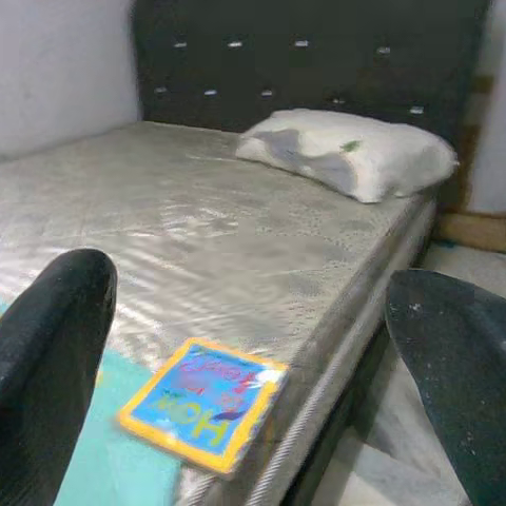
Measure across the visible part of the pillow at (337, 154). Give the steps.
True size ≈ 62.2 cm
Edges: (240, 136), (449, 175)
Size in the image = √((449 − 240)² + (175 − 136)²) = 213 px
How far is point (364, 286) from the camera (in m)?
0.834
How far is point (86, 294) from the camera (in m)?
0.081
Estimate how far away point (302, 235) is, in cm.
94.0
